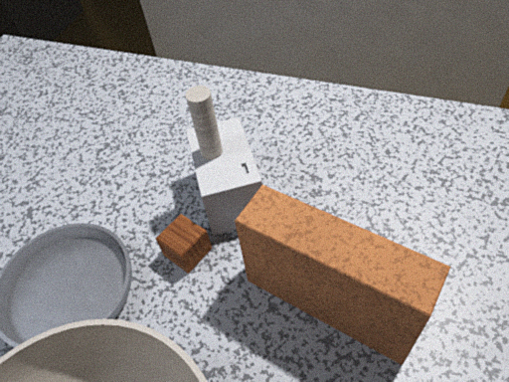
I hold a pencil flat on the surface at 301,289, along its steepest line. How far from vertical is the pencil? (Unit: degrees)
0 degrees
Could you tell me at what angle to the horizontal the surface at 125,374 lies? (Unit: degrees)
48 degrees
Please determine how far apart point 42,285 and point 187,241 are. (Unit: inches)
4.9 inches
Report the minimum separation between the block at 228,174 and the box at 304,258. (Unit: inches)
1.1 inches
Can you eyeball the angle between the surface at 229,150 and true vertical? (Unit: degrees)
90 degrees
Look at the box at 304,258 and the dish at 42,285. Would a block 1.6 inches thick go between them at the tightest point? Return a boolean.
true
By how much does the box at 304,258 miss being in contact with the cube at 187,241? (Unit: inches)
1.6 inches
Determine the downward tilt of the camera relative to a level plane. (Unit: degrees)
51 degrees
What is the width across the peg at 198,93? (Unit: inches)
0.7 inches
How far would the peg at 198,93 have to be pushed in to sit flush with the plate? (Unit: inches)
2.4 inches
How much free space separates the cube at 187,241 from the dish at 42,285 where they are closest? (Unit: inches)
1.0 inches
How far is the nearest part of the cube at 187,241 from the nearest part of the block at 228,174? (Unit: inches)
0.4 inches
